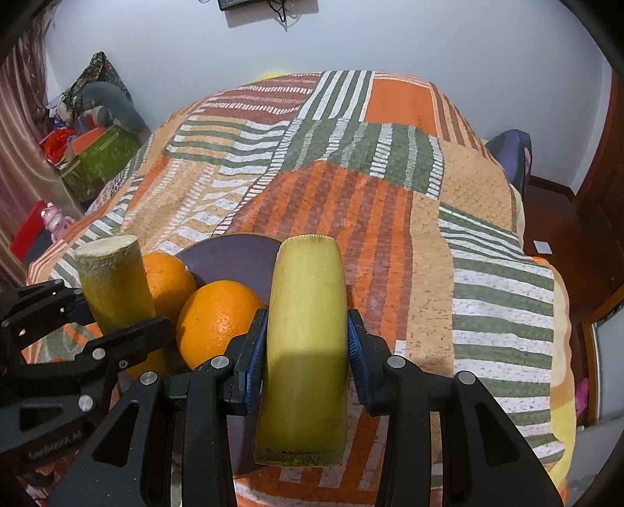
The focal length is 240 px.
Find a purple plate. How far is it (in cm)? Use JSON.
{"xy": [243, 259], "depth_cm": 18.6}
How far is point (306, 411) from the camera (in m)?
0.075
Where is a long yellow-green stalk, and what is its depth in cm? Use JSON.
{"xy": [302, 421], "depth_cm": 7.2}
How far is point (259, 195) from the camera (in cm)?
24.2
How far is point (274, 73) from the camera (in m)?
0.890
